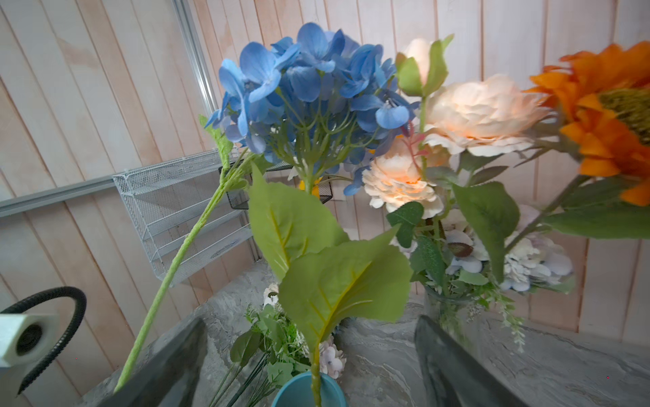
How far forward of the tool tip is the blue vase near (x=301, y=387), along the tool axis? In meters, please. 0.058
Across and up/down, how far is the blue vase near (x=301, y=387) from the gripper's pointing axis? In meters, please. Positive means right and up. (-0.005, -0.165)
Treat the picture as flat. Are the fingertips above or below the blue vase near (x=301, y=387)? above
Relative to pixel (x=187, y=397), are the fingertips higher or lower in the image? higher
